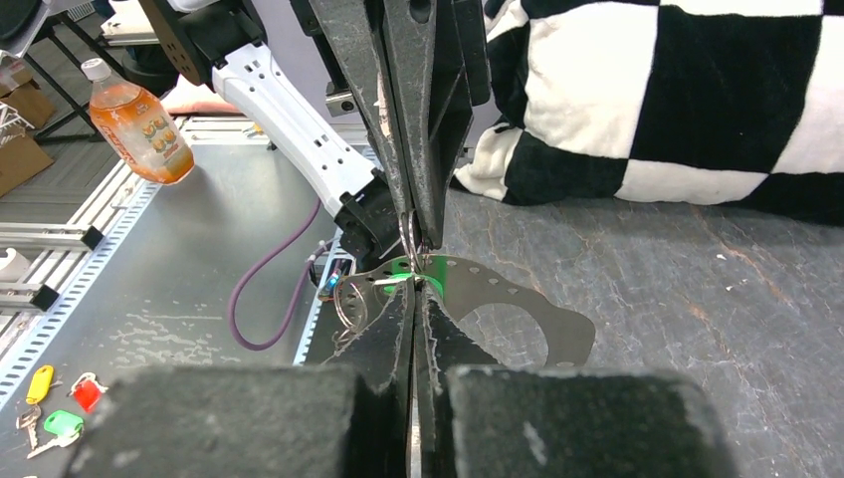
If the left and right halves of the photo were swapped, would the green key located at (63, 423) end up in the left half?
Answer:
no
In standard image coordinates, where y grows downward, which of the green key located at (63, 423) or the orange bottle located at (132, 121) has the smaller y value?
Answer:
the orange bottle
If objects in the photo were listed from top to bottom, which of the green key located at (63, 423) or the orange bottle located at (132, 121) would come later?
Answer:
the green key
